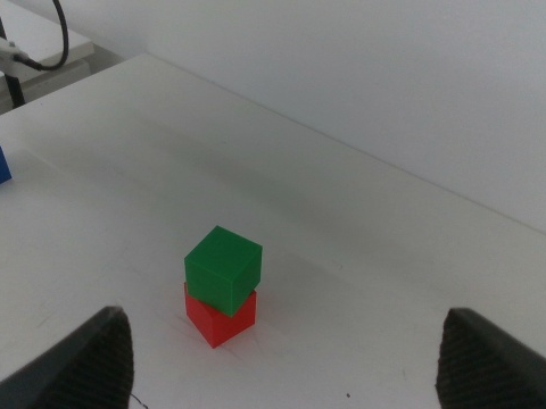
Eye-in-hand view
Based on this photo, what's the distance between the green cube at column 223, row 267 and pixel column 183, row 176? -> 26.1 centimetres
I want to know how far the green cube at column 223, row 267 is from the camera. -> 44.1 centimetres
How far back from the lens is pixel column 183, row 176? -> 67.5 centimetres
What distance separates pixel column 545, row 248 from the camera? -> 62.2 centimetres
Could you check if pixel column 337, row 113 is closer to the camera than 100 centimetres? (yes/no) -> yes
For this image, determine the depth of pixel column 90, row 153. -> 69.7 centimetres
